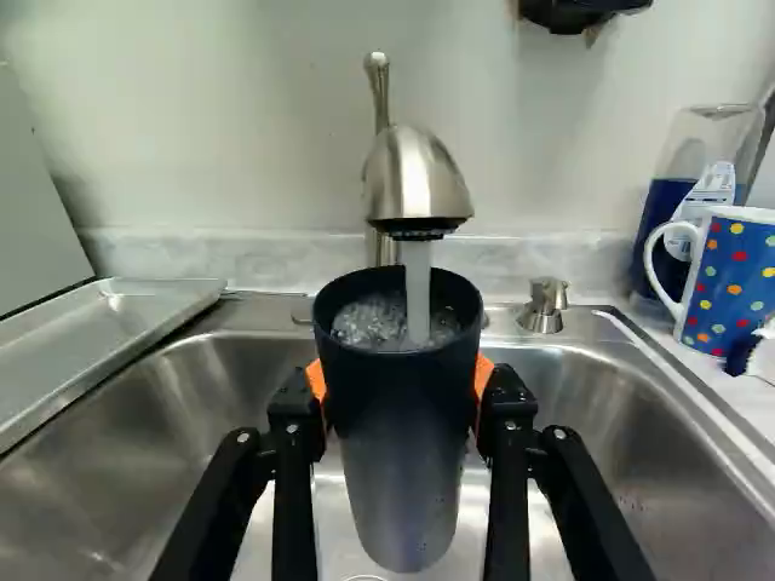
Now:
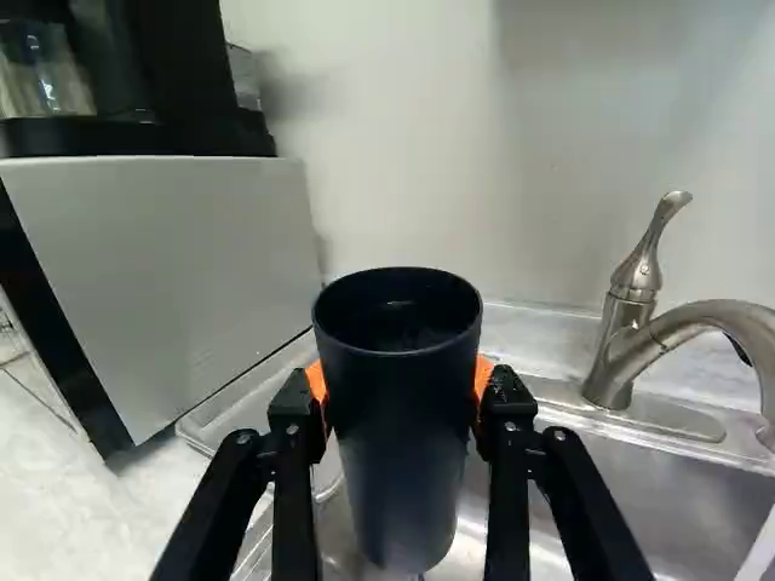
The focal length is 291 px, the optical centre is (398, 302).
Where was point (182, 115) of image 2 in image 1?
out of view
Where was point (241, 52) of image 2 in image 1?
out of view
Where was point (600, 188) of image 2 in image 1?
[357, 91]
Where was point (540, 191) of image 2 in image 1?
[302, 97]
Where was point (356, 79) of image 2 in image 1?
out of view
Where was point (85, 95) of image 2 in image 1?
out of view
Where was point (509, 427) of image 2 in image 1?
on the gripper
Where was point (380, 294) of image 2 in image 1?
moved
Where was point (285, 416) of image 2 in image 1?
on the gripper
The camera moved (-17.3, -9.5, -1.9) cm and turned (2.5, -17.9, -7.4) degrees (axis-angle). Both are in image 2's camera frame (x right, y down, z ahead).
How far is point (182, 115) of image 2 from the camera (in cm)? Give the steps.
In image 1: out of view, so can't triangulate
Depth ≈ 33.8 cm
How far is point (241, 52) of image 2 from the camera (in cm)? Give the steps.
In image 1: out of view, so can't triangulate
Depth ≈ 41.6 cm
